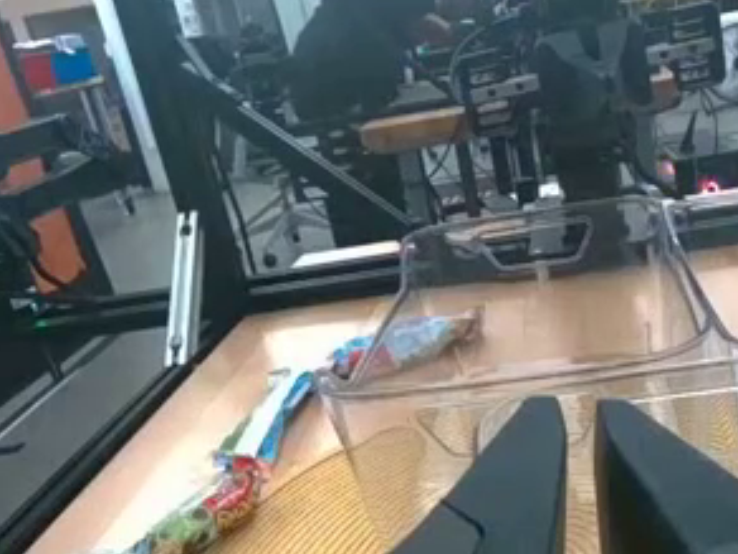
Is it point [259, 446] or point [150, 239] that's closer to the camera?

point [259, 446]

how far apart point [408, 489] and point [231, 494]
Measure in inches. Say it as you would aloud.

six inches

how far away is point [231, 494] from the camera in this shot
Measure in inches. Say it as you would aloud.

eighteen inches

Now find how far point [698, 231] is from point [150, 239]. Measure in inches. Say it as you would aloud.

one hundred seventy-three inches

